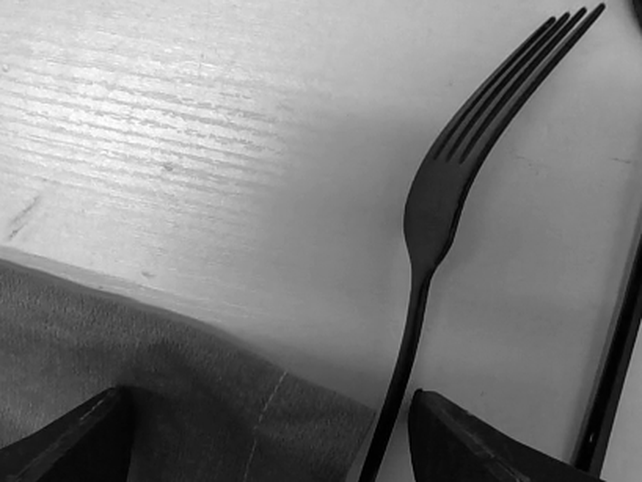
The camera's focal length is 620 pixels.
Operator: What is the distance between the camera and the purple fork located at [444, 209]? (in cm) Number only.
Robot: 13.8
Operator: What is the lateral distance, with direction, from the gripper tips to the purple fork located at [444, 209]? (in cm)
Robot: right: 3.9
